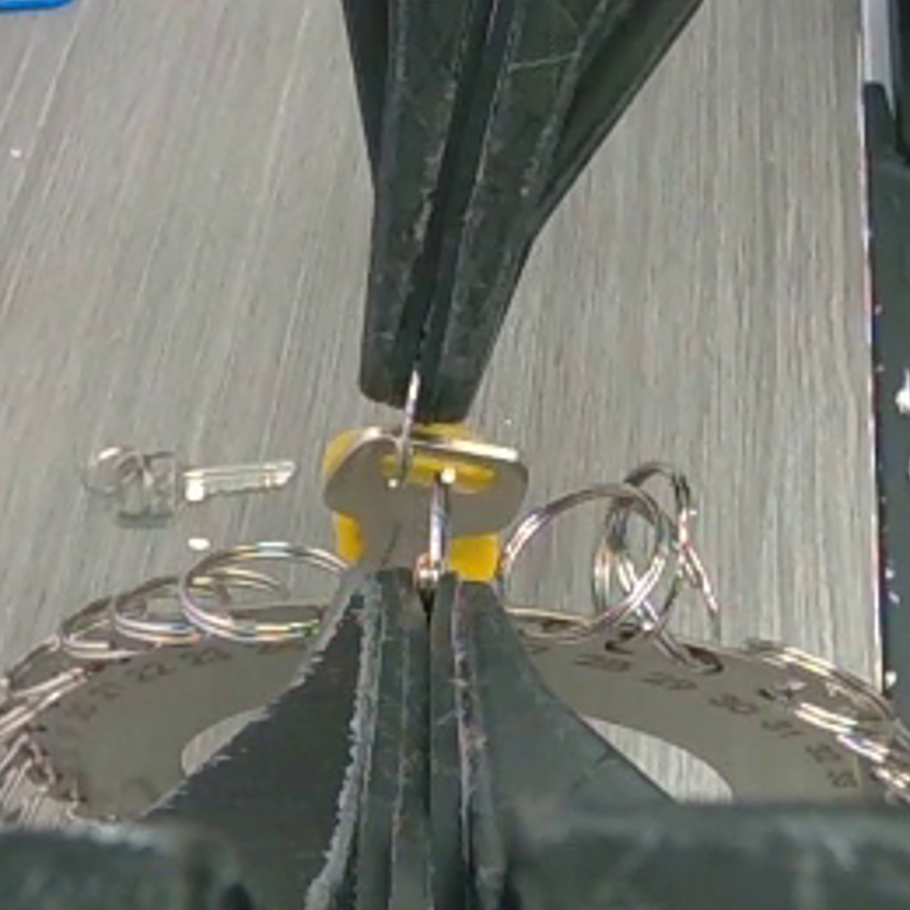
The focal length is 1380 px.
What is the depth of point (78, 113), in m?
0.48
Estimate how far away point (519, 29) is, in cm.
14.0
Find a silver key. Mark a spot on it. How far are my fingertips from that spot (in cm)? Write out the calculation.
Where the fingertips would meet: at (423, 603), depth ≈ 14.9 cm
Silver key: at (152, 481), depth ≈ 40.0 cm
Forward = object depth − fingertip depth = 40.0 − 14.9 = 25.1 cm
Right of the fingertips ≈ -8.5 cm
Down from the fingertips ≈ -0.5 cm
Straight-line distance = √(forward² + right² + down²) = √(25.1² + (-8.5)² + (-0.5)²) = 26.5 cm
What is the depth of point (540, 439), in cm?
40.3
